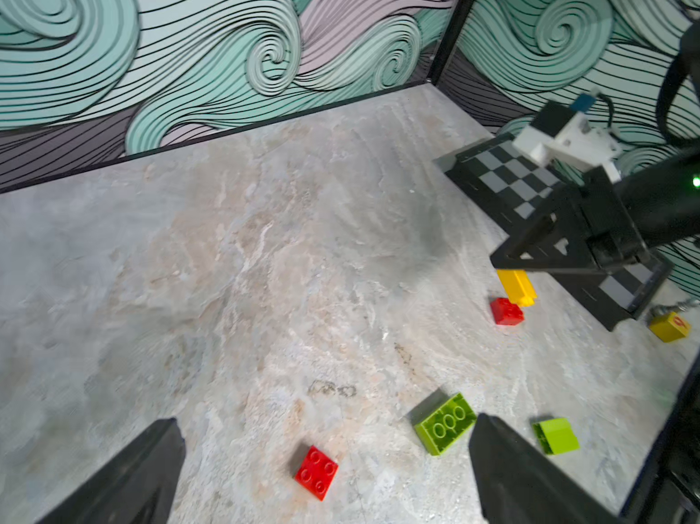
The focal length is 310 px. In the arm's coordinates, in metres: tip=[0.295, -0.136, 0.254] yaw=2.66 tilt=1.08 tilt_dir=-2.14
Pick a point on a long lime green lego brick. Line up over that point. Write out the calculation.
Long lime green lego brick: at (449, 421)
Where the gripper would land: (285, 466)
Error right in the picture ≈ 0.178 m
Error up in the picture ≈ 0.039 m
Picture right, in the arm's axes = (cos(yaw), sin(yaw)) = (cos(2.66), sin(2.66)) = (-0.886, 0.463)
Picture up, in the arm's axes = (-sin(yaw), cos(yaw)) = (-0.463, -0.886)
Move = error right · picture right + error up · picture up = 0.178 · (-0.886, 0.463) + 0.039 · (-0.463, -0.886) = (-0.176, 0.048) m
Target = tip + move = (0.295, -0.136) + (-0.176, 0.048) = (0.119, -0.088) m
Distance to move = √((-0.176)² + 0.048²) = 0.182 m
Lined up before moving (within 0.02 m)? 0.182 ≥ 0.02, so no
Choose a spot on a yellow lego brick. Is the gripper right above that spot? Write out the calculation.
Yellow lego brick: at (513, 278)
Where the gripper would land: (285, 466)
Error right in the picture ≈ 0.212 m
Error up in the picture ≈ 0.145 m
Picture right, in the arm's axes = (cos(yaw), sin(yaw)) = (cos(2.66), sin(2.66)) = (-0.886, 0.463)
Picture up, in the arm's axes = (-sin(yaw), cos(yaw)) = (-0.463, -0.886)
Move = error right · picture right + error up · picture up = 0.212 · (-0.886, 0.463) + 0.145 · (-0.463, -0.886) = (-0.255, -0.030) m
Target = tip + move = (0.295, -0.136) + (-0.255, -0.030) = (0.040, -0.166) m
Distance to move = √((-0.255)² + (-0.030)²) = 0.257 m
Lined up (within 0.02 m)? 0.257 ≥ 0.02, so no
